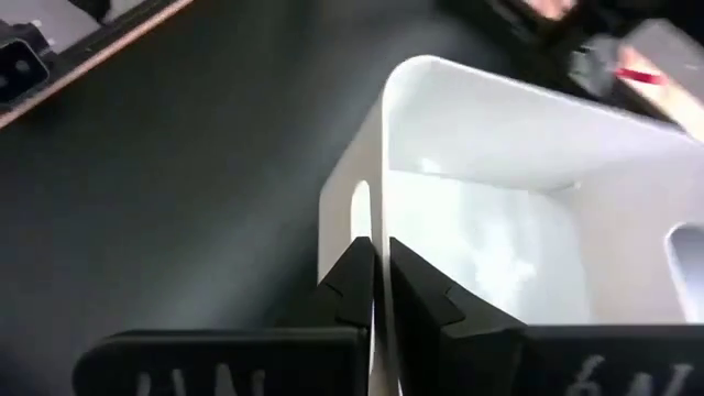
1. Which one is more distant from the lens: the spot at (419, 272) or the spot at (554, 53)?
the spot at (554, 53)
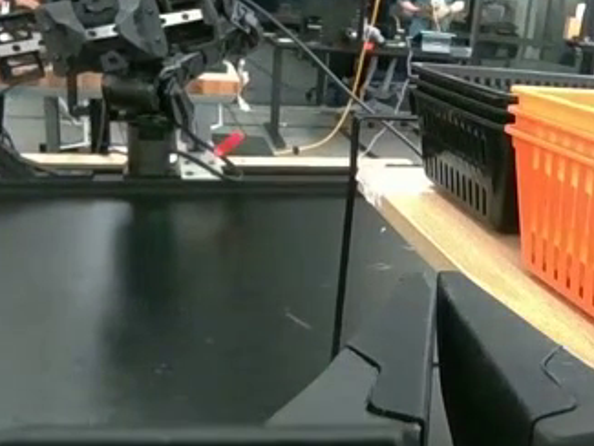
2. Which one is more distant from the lens: the spot at (192, 176) or the spot at (72, 324)?
the spot at (192, 176)
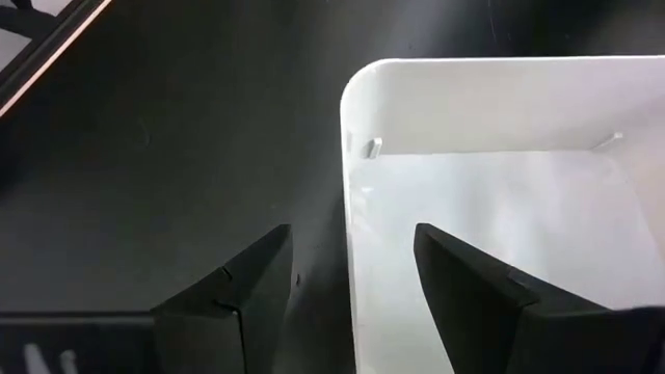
3. Which one is more distant from the lens: the spot at (470, 194) or the spot at (419, 69)?
the spot at (470, 194)
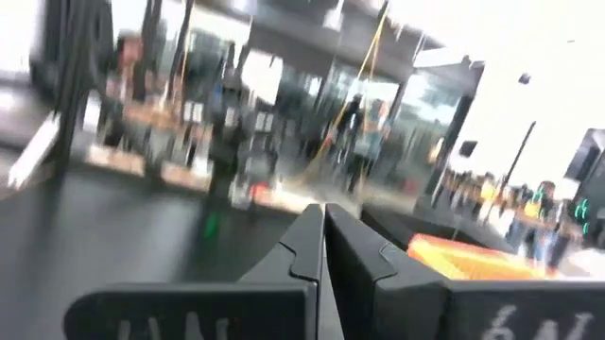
4. Which one is more distant from the lens: the spot at (499, 78) or the spot at (136, 188)?
the spot at (499, 78)
